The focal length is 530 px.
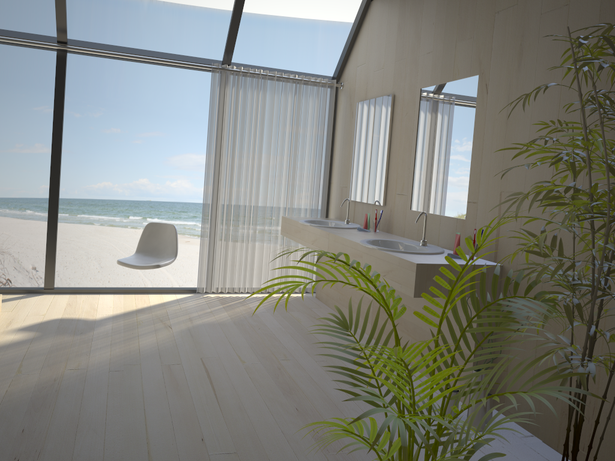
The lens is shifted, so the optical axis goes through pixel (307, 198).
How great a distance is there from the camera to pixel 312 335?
3903 mm

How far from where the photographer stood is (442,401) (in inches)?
56.0

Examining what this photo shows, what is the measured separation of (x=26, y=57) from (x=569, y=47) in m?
13.8

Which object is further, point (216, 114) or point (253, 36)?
point (253, 36)

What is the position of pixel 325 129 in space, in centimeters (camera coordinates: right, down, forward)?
(18, -67, 515)

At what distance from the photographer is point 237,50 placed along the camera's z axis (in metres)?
14.8

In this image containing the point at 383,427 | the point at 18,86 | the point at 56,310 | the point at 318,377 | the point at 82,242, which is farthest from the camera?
the point at 82,242

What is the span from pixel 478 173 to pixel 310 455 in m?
1.79

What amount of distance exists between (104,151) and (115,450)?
13058 millimetres

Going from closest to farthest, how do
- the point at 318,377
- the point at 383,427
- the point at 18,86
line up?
the point at 383,427 < the point at 318,377 < the point at 18,86

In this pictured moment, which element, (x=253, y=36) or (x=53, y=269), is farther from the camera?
(x=253, y=36)

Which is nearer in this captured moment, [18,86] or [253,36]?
[18,86]

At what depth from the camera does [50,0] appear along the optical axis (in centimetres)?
1337

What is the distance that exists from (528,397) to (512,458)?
1.43m

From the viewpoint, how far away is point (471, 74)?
321 cm

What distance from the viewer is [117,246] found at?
14441 millimetres

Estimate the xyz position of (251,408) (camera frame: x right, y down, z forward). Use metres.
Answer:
(-0.28, 1.04, 2.64)

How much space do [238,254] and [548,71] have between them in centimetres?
318

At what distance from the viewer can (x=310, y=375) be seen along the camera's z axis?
3.13 m

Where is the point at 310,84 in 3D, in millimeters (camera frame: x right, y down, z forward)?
(31, -1079, 5018)

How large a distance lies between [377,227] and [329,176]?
52.0 inches

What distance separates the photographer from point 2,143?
13.1m

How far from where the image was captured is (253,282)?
4964 millimetres
